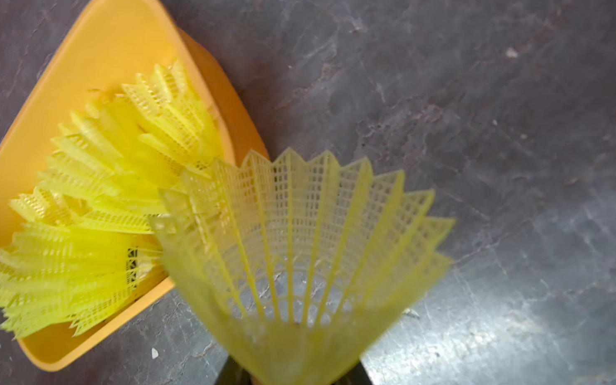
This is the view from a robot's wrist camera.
(1) Checking: how far is the spot at pixel (x=165, y=13) from my camera right now?
[A] 14.1 cm
[B] 7.3 cm
Solution: A
(2) Estimate the real-world distance between the spot at pixel (x=134, y=6) and the spot at pixel (x=265, y=61).
[A] 2.8 cm
[B] 4.8 cm
[C] 14.4 cm
[D] 8.3 cm
Solution: D
(3) Distance of the spot at pixel (x=575, y=135) from the lens?
[A] 20.9 cm
[B] 45.8 cm
[C] 30.9 cm
[D] 14.1 cm
Solution: D
(4) Give an estimate of the distance between the spot at pixel (x=491, y=136) and the spot at pixel (x=575, y=135).
[A] 20.9 cm
[B] 3.4 cm
[C] 6.2 cm
[D] 11.4 cm
Solution: B
(5) In the actual world, the spot at pixel (x=413, y=78) is how far from the spot at pixel (x=165, y=13)?
[A] 13.9 cm
[B] 66.7 cm
[C] 30.4 cm
[D] 146.5 cm
Solution: A
(6) Give the depth of the spot at pixel (x=413, y=78) relative to the camera.
[A] 5.3 cm
[B] 3.0 cm
[C] 9.3 cm
[D] 16.4 cm
Solution: D
(7) From where this photo was taken, how far away is the spot at pixel (x=17, y=224)?
[A] 22.8 cm
[B] 13.4 cm
Solution: A
